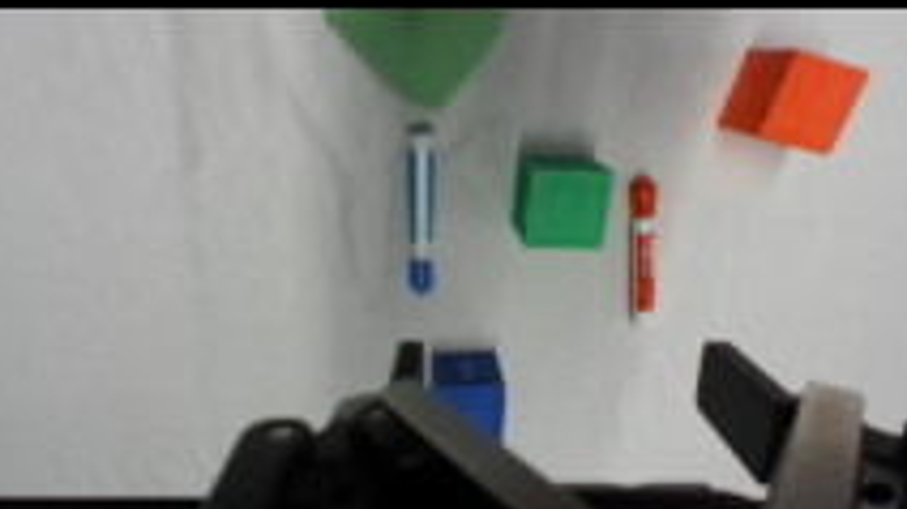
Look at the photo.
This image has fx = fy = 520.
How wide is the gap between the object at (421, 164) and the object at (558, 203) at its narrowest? 5.7 centimeters
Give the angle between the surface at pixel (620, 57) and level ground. 0 deg
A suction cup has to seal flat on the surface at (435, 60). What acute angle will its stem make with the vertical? 41 deg
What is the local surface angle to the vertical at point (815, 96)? 86 deg
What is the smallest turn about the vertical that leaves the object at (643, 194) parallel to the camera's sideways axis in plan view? 83 deg
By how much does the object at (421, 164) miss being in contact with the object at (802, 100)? 20.0 centimeters
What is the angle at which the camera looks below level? 71 deg
